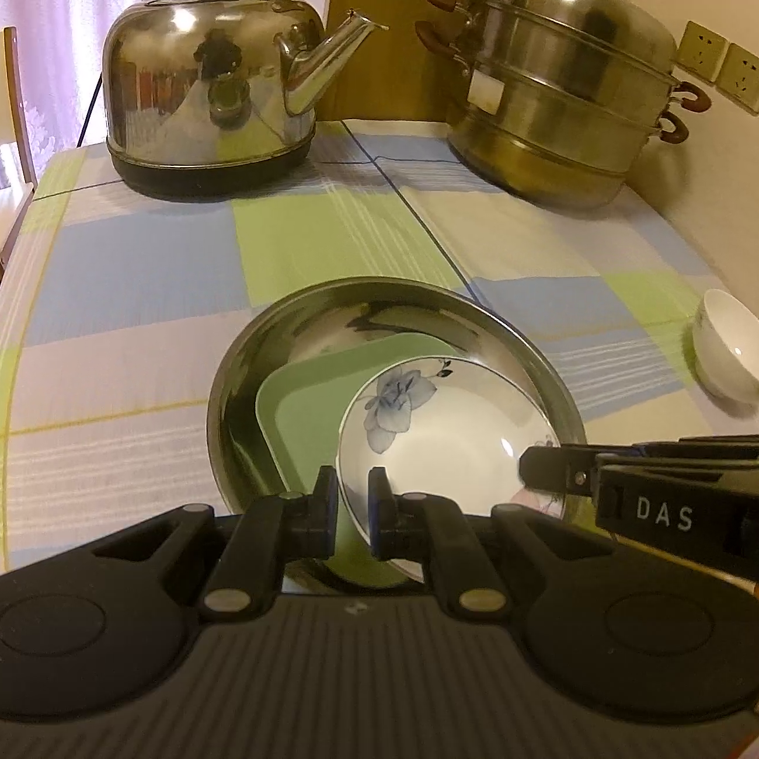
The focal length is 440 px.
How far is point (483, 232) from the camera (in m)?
0.399
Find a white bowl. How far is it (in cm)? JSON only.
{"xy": [449, 428], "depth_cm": 19.1}
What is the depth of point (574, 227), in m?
0.441
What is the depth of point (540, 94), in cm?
35.1
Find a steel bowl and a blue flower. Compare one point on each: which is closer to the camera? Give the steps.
Steel bowl: pixel (338, 314), depth: about 27.0 cm
Blue flower: pixel (400, 391), depth: about 18.9 cm
Comparison: 18.9 < 27.0
Closer to the camera: blue flower
